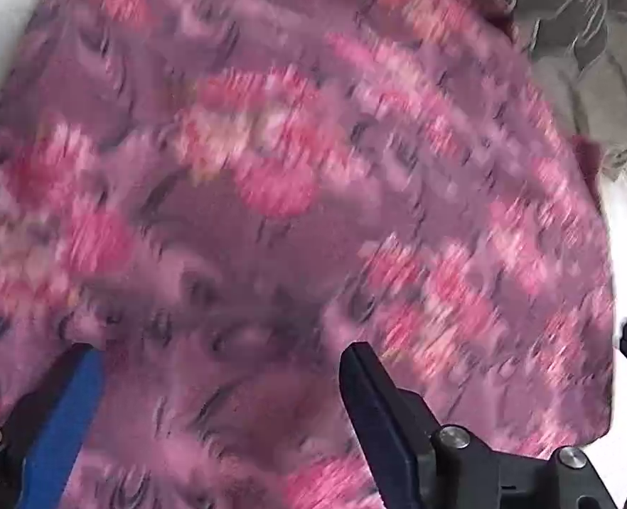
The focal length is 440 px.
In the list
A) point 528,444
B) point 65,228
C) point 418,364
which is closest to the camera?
point 65,228

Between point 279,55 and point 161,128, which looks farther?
point 279,55

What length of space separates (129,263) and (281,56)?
0.316 ft

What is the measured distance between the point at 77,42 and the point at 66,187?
0.051m

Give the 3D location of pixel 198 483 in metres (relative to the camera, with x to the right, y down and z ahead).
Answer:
(-0.030, 0.067, 0.112)

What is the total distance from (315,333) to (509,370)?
12.4cm

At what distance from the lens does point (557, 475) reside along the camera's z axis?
0.225 feet

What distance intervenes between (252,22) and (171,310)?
0.114 meters

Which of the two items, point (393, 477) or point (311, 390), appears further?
point (311, 390)

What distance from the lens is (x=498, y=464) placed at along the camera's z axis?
0.072 m

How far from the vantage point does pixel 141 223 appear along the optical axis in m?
0.119

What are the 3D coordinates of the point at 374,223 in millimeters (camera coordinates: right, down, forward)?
(22, -11, 155)

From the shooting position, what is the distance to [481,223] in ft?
0.655

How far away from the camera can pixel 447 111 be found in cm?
20.6

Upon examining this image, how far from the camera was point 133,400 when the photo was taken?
10.9 cm

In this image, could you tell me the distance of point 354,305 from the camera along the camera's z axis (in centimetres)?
14.4

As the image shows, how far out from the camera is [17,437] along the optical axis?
6.4 centimetres
